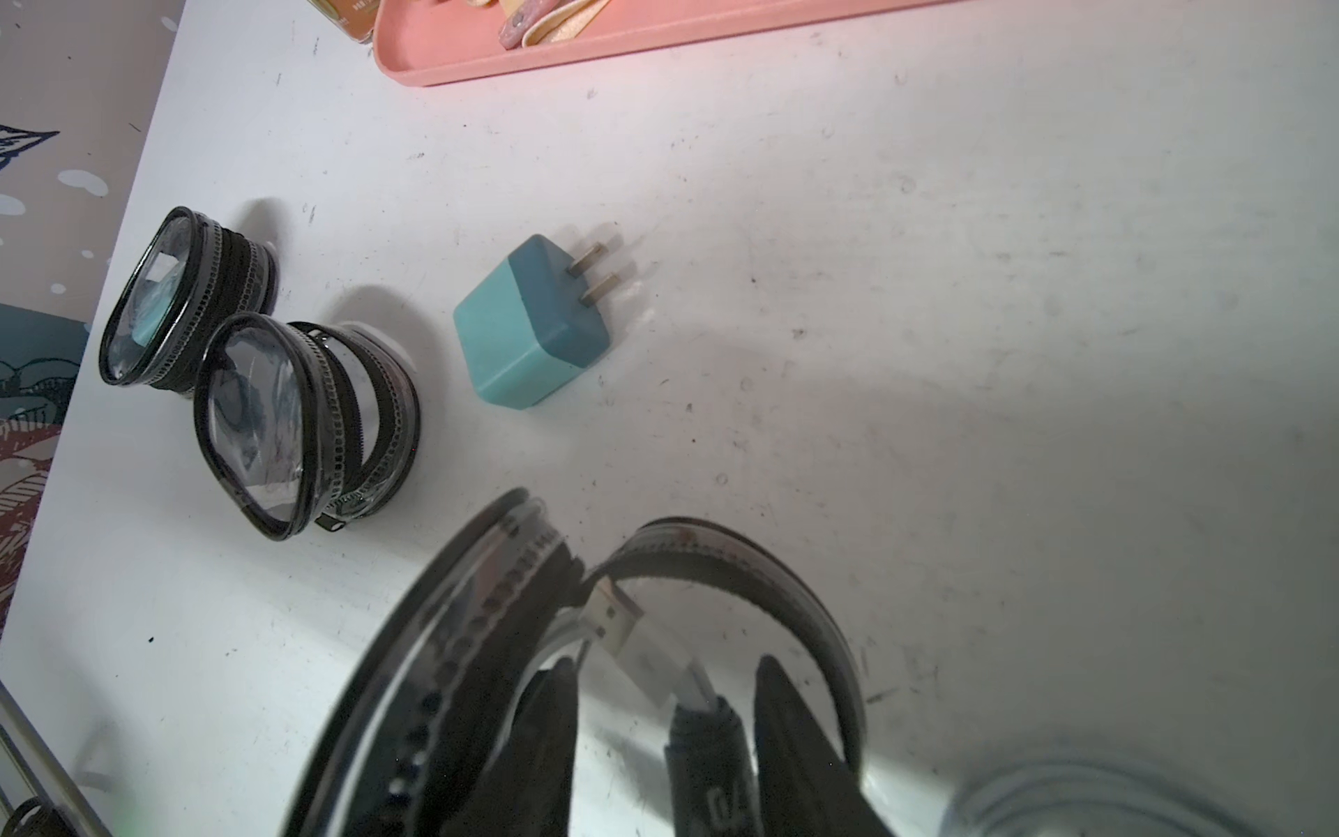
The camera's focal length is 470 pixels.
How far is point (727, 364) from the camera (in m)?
0.153
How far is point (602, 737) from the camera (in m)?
0.151
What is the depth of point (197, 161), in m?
0.349
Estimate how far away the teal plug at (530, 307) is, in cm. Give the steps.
Physical size: about 4.4 cm
Edges: (497, 268), (583, 370)
Size in pixels = sqrt((583 - 497)^2 + (370 - 268)^2) = 133 px
Distance = focal length * physical size / size in pixels = 470 * 4.4 / 133 = 15.5 cm
